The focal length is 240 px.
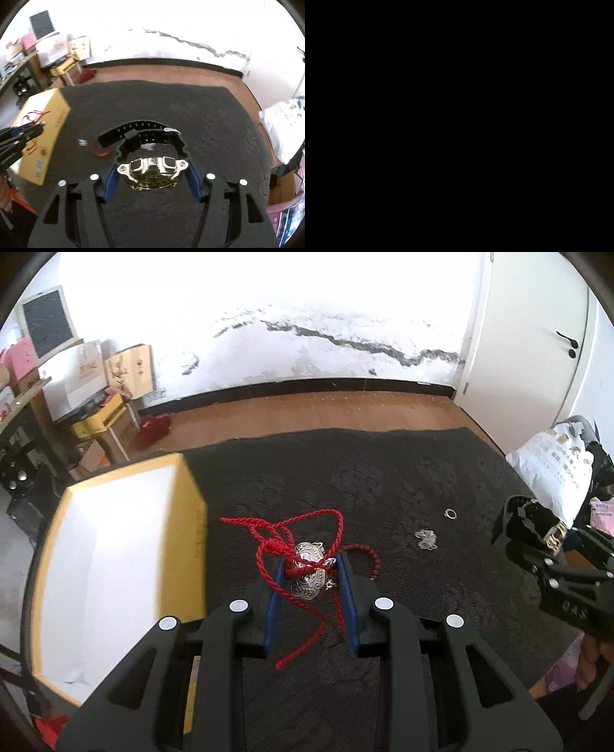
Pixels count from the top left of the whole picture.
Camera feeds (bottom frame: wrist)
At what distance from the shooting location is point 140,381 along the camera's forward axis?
41.09 inches

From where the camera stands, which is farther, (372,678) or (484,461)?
(484,461)

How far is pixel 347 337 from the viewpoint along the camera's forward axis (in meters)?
1.224

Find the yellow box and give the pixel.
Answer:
(114,559)

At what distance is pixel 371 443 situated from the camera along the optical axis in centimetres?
43.7

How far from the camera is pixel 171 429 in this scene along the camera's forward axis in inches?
50.60

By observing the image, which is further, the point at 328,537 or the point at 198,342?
the point at 198,342

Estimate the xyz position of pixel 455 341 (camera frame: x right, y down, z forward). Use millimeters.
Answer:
(1119, -1200, 1210)

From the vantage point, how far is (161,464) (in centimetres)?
26.2

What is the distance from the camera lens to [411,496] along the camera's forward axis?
0.354 meters

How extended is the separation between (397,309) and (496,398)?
2.927 feet

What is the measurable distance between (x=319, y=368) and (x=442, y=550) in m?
1.438

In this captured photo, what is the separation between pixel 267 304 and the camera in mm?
993

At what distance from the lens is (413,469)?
15.48 inches

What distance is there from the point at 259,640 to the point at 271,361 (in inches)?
61.13

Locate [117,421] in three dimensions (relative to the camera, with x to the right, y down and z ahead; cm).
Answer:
(-106.8, -44.3, 93.9)

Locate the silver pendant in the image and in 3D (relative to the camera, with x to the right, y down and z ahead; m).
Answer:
(309, 578), at (0.001, 0.039, 0.115)

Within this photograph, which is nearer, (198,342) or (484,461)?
(484,461)

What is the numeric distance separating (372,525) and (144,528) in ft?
1.058
